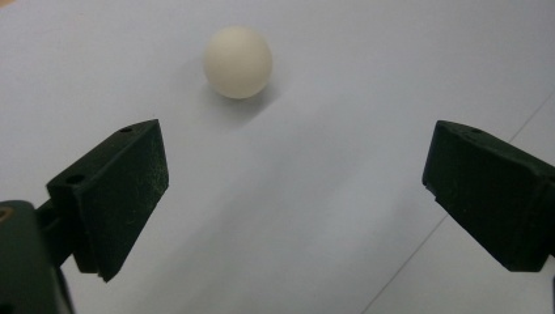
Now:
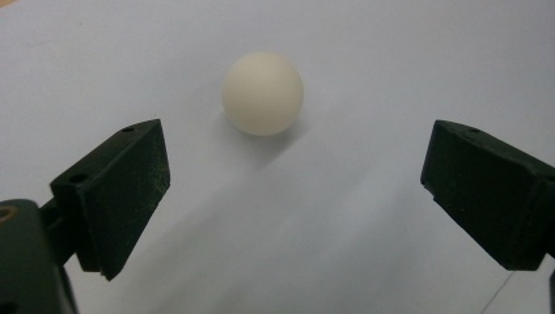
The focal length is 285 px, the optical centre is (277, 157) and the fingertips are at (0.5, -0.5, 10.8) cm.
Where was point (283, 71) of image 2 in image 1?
[253, 39]
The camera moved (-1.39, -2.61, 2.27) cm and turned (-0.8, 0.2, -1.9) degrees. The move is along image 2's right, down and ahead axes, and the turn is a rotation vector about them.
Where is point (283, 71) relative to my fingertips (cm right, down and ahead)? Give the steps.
Same point in image 1: (253, 39)
Lens distortion: small
Without the rotation = (253, 39) rotated by (0.8, -0.2, 1.9) degrees = (256, 34)
Disparity in y = 34 − 71 = -37 px
Pixels from centre = 34 − 157 = -123 px
Depth = (focal length × move down − pixels from centre × move ahead) ÷ disparity = (285 × (-2.61) − (-123) × 2.27) ÷ (-37) = (-743.85 − (-279.21)) ÷ (-37) = -464.64 ÷ (-37) = 12.6 cm
Right of the camera = (x − centre x) × depth ÷ focal length = (283 − 277) × 12.6 ÷ 285 = 0.3 cm
Down from the camera = (y − centre y) × depth ÷ focal length = (71 − 157) × 12.6 ÷ 285 = -3.8 cm
From the fingertips = (right, down, depth) − fingertips = (0.3, -3.8, 12.6) − (0.5, -0.5, 10.8) = (-0.2, -3.3, 1.8) cm
Between the fingers? no
